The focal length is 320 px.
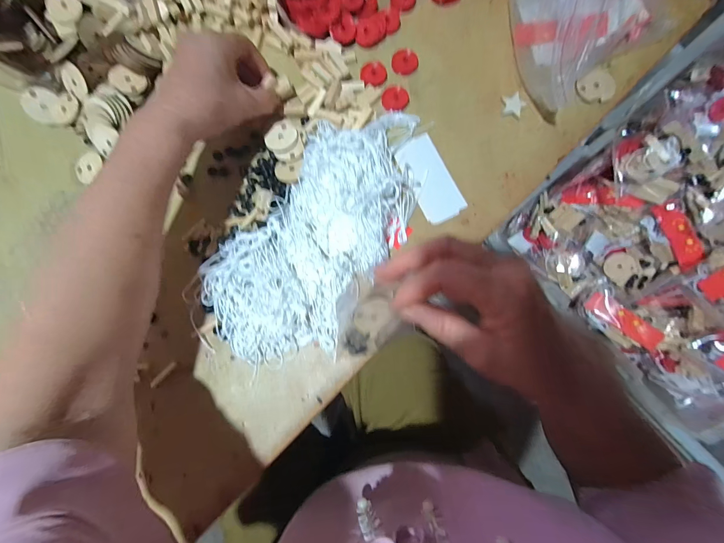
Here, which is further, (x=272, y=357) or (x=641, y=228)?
(x=641, y=228)

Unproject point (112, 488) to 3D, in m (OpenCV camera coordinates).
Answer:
(-0.152, 0.132, 0.194)

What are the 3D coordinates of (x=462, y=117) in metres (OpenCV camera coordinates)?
(0.109, -0.167, 0.346)

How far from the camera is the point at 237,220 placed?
332 millimetres

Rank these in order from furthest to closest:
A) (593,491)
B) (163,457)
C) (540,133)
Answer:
(540,133) > (163,457) > (593,491)

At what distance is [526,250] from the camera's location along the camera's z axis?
43.4 centimetres

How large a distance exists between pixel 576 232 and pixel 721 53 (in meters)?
0.299

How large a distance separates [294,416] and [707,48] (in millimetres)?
550

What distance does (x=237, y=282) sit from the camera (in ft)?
1.001

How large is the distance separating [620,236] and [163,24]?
1.993 ft

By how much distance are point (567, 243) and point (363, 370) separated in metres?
0.335

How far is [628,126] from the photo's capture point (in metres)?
0.384

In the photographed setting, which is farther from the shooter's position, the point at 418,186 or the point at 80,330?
the point at 418,186

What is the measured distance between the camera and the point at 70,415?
201 mm

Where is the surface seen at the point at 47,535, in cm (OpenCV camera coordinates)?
(-15.3, 12.8, 15.5)

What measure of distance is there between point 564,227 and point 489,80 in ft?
0.680

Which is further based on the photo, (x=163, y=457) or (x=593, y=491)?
(x=163, y=457)

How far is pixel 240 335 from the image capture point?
30.8 centimetres

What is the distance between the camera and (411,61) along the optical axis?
13.71 inches

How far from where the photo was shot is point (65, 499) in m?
0.171

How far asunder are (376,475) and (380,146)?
1.106 ft

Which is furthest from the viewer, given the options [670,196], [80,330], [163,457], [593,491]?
[670,196]

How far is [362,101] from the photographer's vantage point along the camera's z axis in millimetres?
343
